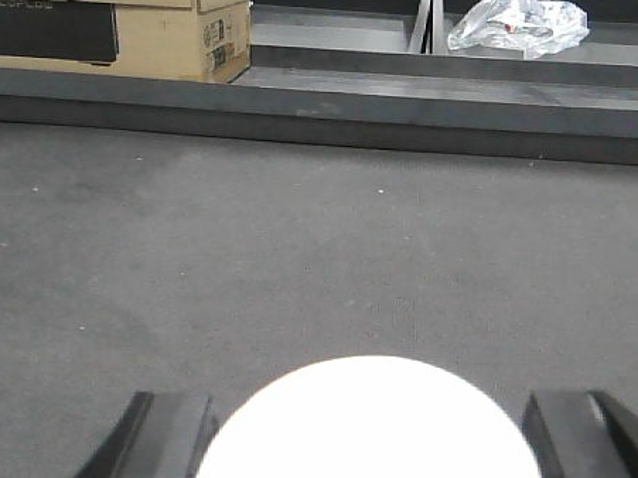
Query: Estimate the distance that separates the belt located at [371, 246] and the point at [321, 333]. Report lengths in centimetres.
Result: ~15.3 cm.
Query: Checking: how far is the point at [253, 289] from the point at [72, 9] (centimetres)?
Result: ~49.7 cm.
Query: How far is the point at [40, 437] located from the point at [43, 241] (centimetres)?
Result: ~28.2 cm.
